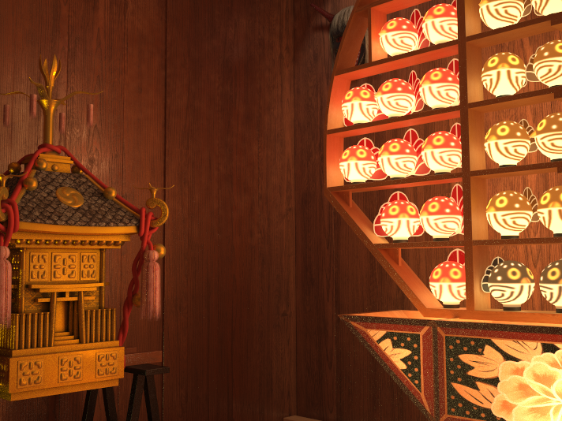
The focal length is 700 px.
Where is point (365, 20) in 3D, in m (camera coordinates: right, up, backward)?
(0.32, 0.72, -2.64)

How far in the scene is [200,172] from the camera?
127 inches

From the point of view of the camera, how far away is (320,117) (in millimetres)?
3549

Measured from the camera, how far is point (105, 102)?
2900 mm

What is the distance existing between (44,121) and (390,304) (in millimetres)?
1687

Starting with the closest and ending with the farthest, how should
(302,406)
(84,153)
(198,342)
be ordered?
(84,153) < (198,342) < (302,406)

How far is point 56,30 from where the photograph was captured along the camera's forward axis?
9.08ft

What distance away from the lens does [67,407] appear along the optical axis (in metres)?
2.71

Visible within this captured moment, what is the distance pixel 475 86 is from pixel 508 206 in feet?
1.42

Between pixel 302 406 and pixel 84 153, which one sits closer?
pixel 84 153

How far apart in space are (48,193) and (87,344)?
0.50 m

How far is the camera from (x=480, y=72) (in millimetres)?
2290

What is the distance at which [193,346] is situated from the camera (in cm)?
314

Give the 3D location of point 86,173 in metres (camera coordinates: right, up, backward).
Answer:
(-0.66, 0.12, -2.38)

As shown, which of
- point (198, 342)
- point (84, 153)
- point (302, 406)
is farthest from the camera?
point (302, 406)

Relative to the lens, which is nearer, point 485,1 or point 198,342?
point 485,1

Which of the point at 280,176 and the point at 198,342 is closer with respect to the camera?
the point at 198,342

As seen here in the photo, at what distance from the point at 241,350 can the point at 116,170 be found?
1054 mm

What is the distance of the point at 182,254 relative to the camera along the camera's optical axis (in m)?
3.12

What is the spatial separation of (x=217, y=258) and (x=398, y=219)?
113 cm

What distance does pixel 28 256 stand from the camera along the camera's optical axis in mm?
2177

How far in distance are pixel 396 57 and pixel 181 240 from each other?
1278mm

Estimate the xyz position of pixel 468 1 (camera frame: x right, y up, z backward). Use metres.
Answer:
(0.62, 0.69, -2.27)
